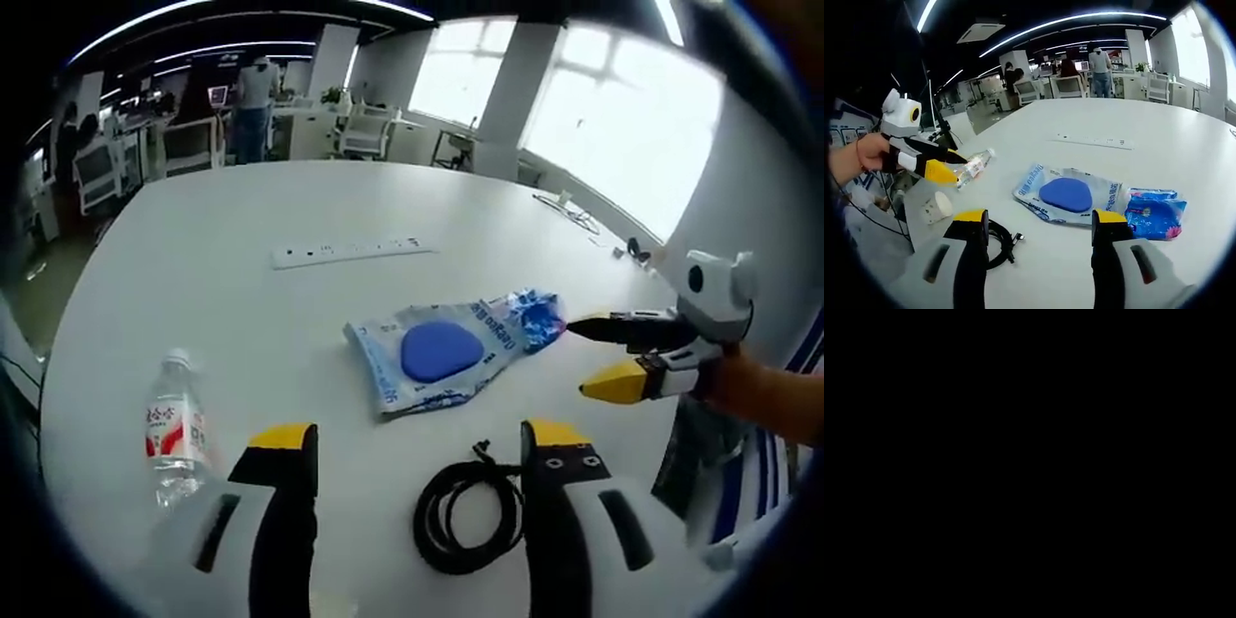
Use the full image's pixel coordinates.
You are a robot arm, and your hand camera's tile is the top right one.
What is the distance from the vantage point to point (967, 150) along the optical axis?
0.585 metres

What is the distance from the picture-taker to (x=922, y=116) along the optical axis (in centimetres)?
60.4

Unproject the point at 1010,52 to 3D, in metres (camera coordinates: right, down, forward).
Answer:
(-1.054, -4.057, 4.486)

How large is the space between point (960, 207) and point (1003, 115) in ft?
12.777

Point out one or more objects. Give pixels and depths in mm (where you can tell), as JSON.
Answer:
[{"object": "bag", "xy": [1065, 193], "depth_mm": 256}, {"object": "table", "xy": [1185, 148]}, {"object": "bottle", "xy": [973, 167], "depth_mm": 370}, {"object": "paper cup", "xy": [938, 207], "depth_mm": 234}, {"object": "cable", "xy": [998, 241]}]

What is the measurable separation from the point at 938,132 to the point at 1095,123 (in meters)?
0.686

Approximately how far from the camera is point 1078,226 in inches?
7.79

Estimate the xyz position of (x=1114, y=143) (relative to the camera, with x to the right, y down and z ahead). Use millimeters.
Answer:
(240, -22, 368)

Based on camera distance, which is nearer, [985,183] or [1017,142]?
[985,183]

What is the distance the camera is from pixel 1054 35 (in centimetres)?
390.2

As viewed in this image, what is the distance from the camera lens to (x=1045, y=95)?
11.474ft

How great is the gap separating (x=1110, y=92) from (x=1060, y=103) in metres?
2.089

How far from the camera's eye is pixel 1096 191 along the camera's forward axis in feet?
0.805

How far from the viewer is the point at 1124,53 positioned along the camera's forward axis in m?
3.472

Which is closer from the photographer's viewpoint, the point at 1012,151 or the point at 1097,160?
the point at 1097,160

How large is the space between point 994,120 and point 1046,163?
12.182 feet

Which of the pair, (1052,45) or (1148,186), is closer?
(1148,186)

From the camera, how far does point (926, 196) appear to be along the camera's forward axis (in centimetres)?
35.3
